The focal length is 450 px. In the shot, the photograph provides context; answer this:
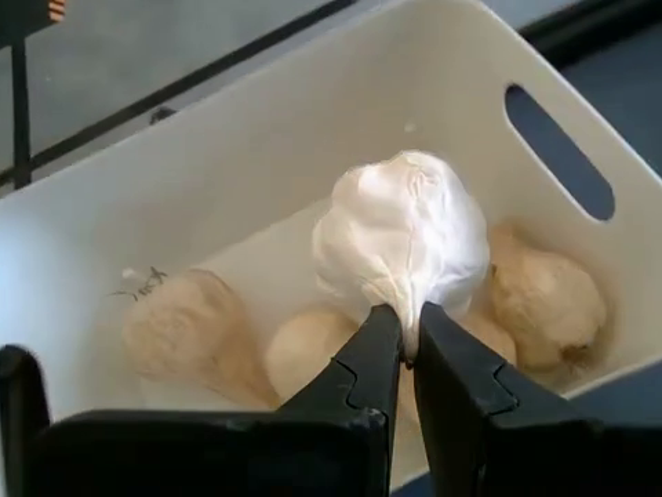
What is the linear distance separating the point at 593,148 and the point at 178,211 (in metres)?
0.147

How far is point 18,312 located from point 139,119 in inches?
65.32

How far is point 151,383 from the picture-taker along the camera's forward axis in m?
0.177

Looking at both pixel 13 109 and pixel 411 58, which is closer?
pixel 411 58

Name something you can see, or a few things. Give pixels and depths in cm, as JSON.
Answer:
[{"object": "white plastic bin", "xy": [614, 296], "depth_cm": 13.1}, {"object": "whitish garlic bulb", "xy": [403, 239], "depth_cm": 11.2}]

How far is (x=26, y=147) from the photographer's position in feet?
5.849

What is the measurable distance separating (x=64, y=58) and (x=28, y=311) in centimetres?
221.8

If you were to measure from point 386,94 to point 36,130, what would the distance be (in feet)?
6.689

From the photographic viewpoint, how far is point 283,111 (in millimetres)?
160

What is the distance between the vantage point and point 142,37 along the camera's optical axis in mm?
1834

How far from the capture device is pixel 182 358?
16.3cm

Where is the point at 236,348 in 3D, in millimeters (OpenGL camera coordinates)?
(-35, -37, -168)

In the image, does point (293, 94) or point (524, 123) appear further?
point (524, 123)

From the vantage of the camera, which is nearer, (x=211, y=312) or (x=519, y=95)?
(x=211, y=312)

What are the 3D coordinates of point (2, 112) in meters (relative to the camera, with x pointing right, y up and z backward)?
(-1.353, 0.560, -1.935)

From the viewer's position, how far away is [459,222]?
11.8cm

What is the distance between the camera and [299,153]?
17.7 cm

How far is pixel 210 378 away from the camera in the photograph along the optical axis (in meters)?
0.164
